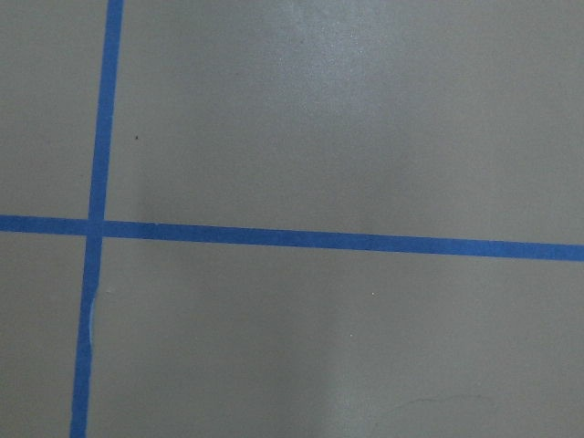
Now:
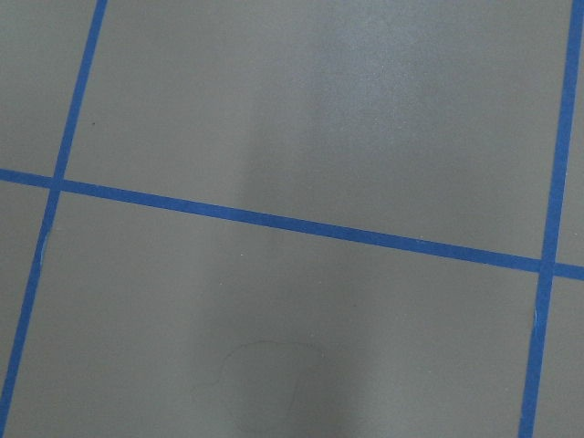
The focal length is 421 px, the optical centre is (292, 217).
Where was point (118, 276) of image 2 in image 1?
[206, 344]
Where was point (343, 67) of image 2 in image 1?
[469, 33]
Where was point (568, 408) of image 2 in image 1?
out of view
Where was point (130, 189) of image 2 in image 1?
[204, 224]
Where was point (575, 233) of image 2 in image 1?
out of view
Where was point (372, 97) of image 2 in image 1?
[511, 70]
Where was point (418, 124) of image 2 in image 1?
[571, 101]
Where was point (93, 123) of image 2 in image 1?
[136, 137]
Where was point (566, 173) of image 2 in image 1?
out of view
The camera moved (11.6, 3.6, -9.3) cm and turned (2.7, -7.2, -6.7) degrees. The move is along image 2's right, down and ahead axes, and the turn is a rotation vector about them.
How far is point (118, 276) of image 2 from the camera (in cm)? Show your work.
In image 1: (206, 344)
Lens distortion: small
With the camera's turn undone = (206, 344) rotated by (-2.7, 7.2, 6.7) degrees = (244, 355)
Shift in x = 244 − 118 = 126 px
Pixels from centre = 244 − 292 = -48 px
Depth = (focal length × move right − pixels from centre × move ahead) / shift = (421 × 11.6 − (-48) × (-9.3)) / 126 = (4883.6 − 446.4) / 126 = 4437.2 / 126 = 35.2 cm
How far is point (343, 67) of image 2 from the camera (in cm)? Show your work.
In image 1: (469, 33)
Lens distortion: small
With the camera's turn undone = (469, 33) rotated by (-2.7, 7.2, 6.7) degrees = (552, 71)
Shift in x = 552 − 343 = 209 px
Pixels from centre = 552 − 292 = 260 px
Depth = (focal length × move right − pixels from centre × move ahead) / shift = (421 × 11.6 − 260 × (-9.3)) / 209 = (4883.6 − (-2418)) / 209 = 7301.6 / 209 = 34.9 cm
